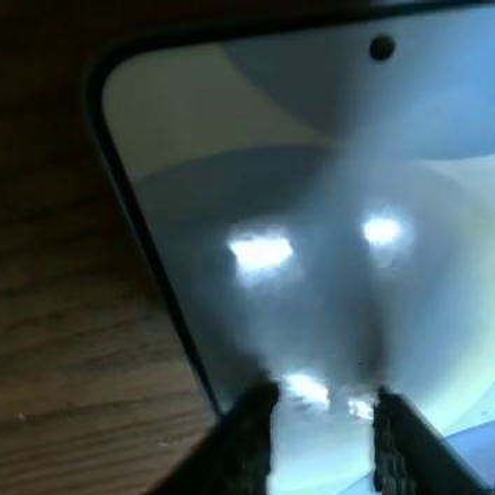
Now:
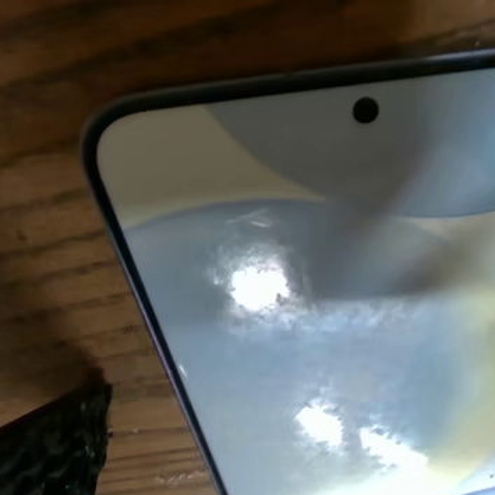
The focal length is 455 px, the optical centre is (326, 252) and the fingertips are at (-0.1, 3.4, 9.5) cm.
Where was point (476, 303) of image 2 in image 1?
[480, 245]
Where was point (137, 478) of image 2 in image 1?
[142, 445]
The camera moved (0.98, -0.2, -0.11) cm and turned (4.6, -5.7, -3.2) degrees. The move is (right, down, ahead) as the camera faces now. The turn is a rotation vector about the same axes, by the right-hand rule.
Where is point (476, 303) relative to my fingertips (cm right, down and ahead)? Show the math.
Same point in image 1: (480, 245)
Lens distortion: small
Corrected for the turn = (480, 245) rotated by (-4.6, 5.7, 3.2) degrees = (532, 292)
Parallax in x = 532 - 476 = 56 px
Pixels from centre = 532 - 326 = 206 px
Depth = (focal length * move right - pixels from centre * move ahead) / parallax = (455 * 0.98 - 206 * (-0.11)) / 56 = (445.9 - (-22.66)) / 56 = 468.56 / 56 = 8.4 cm
Right of the camera = (x - centre x) * depth / focal length = (476 - 326) * 8.4 / 455 = 2.8 cm
Down from the camera = (y - centre y) * depth / focal length = (303 - 252) * 8.4 / 455 = 0.9 cm
From the fingertips = (right, down, depth) - fingertips = (2.8, 0.9, 8.4) - (-0.1, 3.4, 9.5) = (2.9, -2.5, -1.1) cm
If I closed now, would that point be between the fingertips? no
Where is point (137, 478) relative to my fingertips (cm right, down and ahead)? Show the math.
Same point in image 1: (142, 445)
Lens distortion: small
Corrected for the turn = (142, 445) rotated by (-4.6, 5.7, 3.2) degrees = (176, 472)
Parallax in x = 176 - 137 = 39 px
Pixels from centre = 176 - 326 = -150 px
Depth = (focal length * move right - pixels from centre * move ahead) / parallax = (455 * 0.98 - (-150) * (-0.11)) / 39 = (445.9 - 16.5) / 39 = 429.4 / 39 = 11.0 cm
Right of the camera = (x - centre x) * depth / focal length = (137 - 326) * 11.0 / 455 = -4.6 cm
Down from the camera = (y - centre y) * depth / focal length = (478 - 252) * 11.0 / 455 = 5.5 cm
From the fingertips = (right, down, depth) - fingertips = (-4.6, 5.5, 11.0) - (-0.1, 3.4, 9.5) = (-4.5, 2.1, 1.5) cm
If I closed now, would that point be between the fingertips? no
